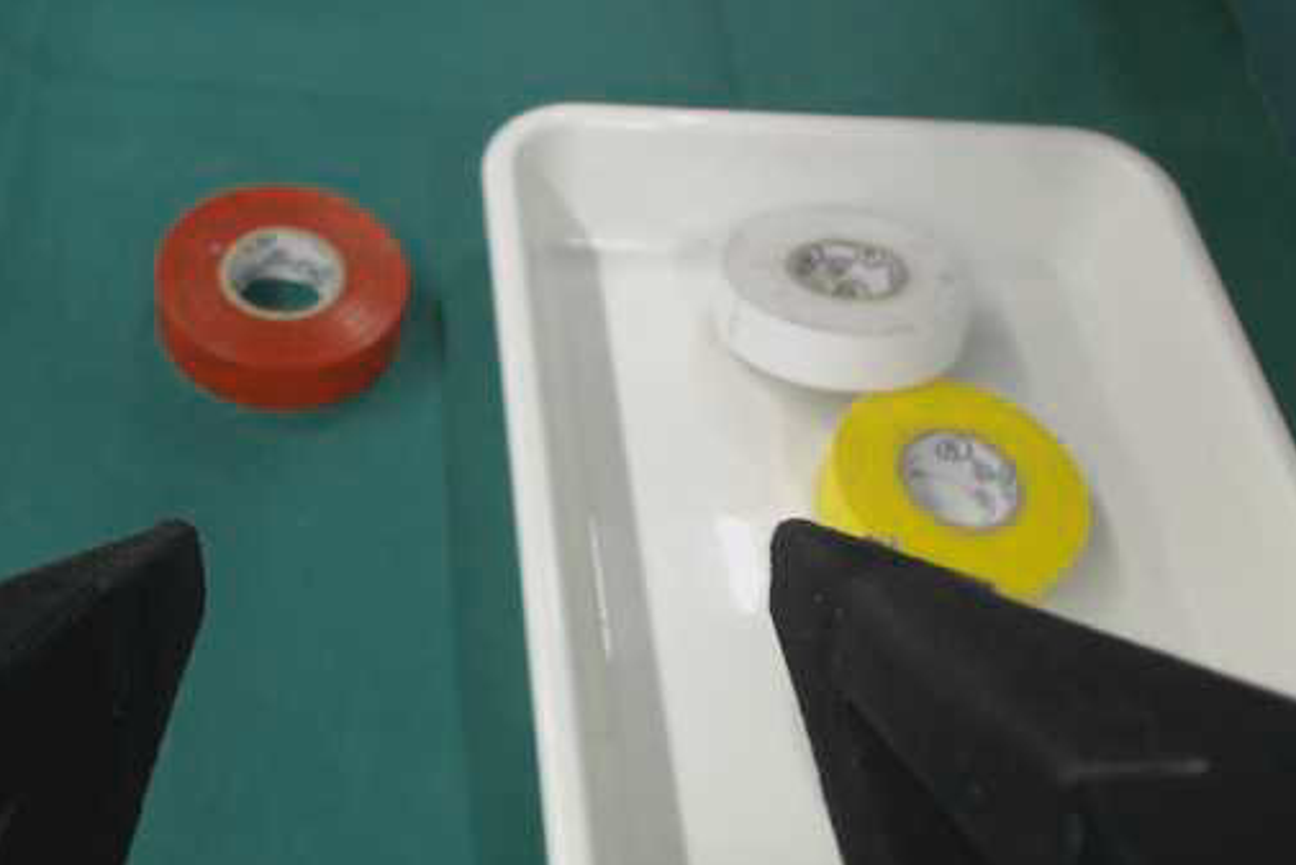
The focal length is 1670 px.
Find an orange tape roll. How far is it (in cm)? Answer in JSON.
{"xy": [281, 278], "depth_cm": 50.0}
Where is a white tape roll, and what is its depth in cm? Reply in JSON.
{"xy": [840, 299], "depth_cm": 48.7}
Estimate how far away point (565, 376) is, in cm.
48.7
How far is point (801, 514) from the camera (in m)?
0.471
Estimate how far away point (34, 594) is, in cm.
12.9
